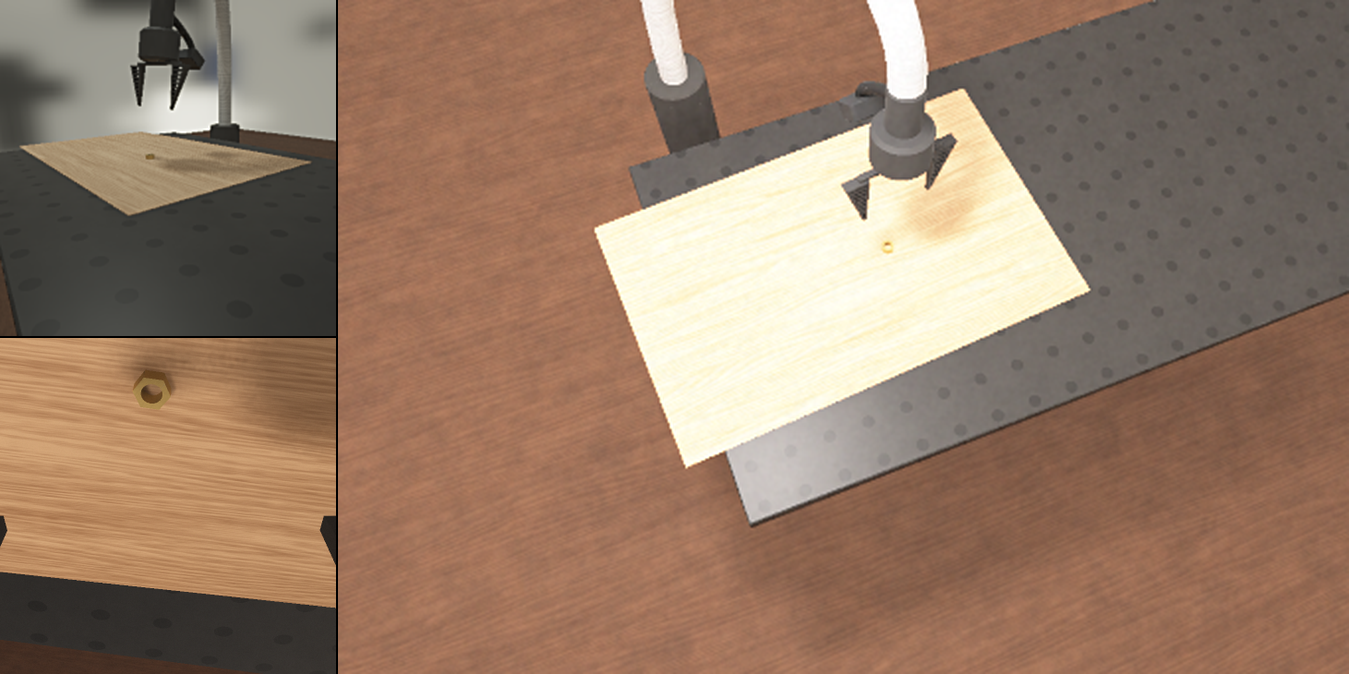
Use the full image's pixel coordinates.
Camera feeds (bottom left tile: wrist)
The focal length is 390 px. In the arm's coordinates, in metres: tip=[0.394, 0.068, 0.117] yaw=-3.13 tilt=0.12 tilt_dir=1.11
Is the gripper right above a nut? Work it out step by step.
Nut: at (149, 398)
Where the gripper would land: (174, 371)
Error right in the picture ≈ -0.012 m
Error up in the picture ≈ -0.013 m
Picture right, in the arm's axes = (cos(yaw), sin(yaw)) = (cos(-3.13), sin(-3.13)) = (-1.000, -0.012)
Picture up, in the arm's axes = (-sin(yaw), cos(yaw)) = (0.012, -1.000)
Move = error right × picture right + error up × picture up = -0.012 × (-1.000, -0.012) + (-0.013) × (0.012, -1.000) = (0.012, 0.013) m
Goal = tip + move = (0.394, 0.068) + (0.012, 0.013) = (0.406, 0.081) m
Length of the move = √(0.012² + 0.013²) = 0.018 m
Lined up (within 0.02 m)? 0.018 < 0.02, so yes
